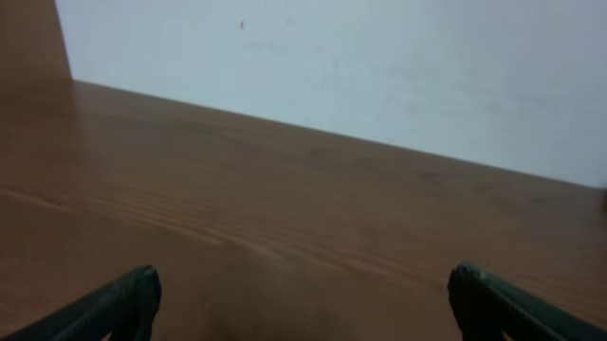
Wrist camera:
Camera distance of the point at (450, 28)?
Maybe 51 centimeters.
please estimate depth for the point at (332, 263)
Roughly 33 centimeters from the viewpoint.
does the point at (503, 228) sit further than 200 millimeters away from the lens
Yes.
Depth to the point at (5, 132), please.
Looks like 43 centimeters.
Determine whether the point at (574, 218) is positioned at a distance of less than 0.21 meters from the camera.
No.
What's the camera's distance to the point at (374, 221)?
40 centimeters.
